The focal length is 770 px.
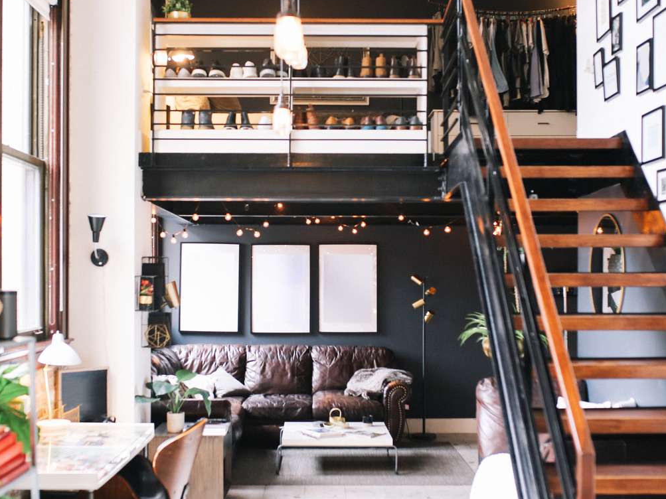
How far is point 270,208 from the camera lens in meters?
8.21

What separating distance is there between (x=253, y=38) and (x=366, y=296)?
3817 millimetres

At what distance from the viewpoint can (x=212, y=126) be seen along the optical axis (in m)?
6.05

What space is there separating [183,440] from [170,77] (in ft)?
9.72

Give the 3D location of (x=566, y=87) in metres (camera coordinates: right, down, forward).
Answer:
(2.43, -1.68, 7.99)

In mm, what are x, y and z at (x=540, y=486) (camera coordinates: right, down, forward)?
(818, 931, 3074)

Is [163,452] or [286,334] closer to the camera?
[163,452]

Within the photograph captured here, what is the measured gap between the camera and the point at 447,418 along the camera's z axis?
9.04m

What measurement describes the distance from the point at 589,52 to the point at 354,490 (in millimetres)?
4013

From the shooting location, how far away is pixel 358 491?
6597 millimetres

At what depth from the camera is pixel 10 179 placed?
4692 mm

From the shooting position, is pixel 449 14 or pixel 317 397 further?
pixel 317 397

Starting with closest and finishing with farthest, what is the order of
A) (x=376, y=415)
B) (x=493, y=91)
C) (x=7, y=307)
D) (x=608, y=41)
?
1. (x=7, y=307)
2. (x=493, y=91)
3. (x=608, y=41)
4. (x=376, y=415)

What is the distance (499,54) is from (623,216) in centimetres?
343

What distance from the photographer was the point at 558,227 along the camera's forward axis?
359 inches

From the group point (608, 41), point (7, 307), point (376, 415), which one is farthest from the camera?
point (376, 415)

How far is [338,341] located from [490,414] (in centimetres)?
334

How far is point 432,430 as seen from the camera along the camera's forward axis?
899 cm

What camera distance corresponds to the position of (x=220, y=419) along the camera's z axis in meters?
7.33

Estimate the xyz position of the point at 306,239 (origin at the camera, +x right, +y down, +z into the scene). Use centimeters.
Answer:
(-32, -12, 913)

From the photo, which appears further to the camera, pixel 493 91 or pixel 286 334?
pixel 286 334

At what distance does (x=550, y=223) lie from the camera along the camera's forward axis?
29.6 ft

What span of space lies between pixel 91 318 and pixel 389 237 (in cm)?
444
